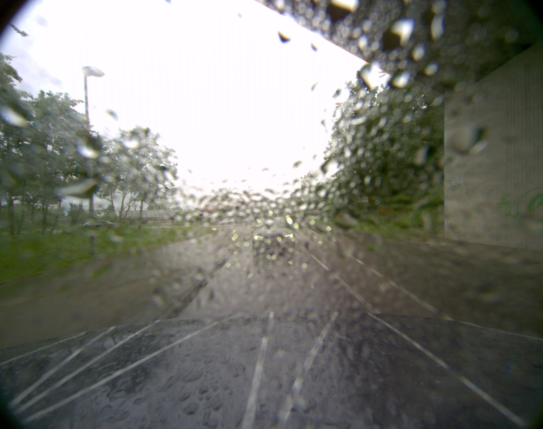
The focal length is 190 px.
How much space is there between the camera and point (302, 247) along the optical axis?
946cm

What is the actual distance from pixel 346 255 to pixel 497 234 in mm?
5511

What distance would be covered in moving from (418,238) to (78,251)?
47.0ft

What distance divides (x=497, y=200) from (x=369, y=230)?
7.34m

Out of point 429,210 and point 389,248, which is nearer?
point 389,248

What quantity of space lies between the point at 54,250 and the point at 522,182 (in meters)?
15.5

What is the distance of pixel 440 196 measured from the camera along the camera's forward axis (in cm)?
1416

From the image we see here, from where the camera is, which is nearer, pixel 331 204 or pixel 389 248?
pixel 389 248

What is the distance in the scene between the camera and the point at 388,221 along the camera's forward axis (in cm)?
1707

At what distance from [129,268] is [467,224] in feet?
42.9

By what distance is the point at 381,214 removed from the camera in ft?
43.2

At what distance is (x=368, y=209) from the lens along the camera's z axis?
73.3 ft

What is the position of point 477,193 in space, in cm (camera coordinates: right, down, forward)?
(828, -94, 769)

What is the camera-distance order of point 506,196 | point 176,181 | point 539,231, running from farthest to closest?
point 176,181 > point 506,196 > point 539,231

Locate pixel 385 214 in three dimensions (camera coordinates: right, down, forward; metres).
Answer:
(7.81, -0.16, 13.13)

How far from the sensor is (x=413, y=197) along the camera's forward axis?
63.3 feet

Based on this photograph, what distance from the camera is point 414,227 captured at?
40.5 feet

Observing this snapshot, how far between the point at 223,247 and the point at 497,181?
11429mm

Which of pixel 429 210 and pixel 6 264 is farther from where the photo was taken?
pixel 429 210

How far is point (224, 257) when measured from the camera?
23.9ft

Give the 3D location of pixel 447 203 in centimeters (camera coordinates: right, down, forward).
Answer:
(840, -61, 914)

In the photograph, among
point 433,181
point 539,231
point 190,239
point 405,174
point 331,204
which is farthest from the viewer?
point 331,204

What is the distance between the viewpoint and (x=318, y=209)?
3727 centimetres
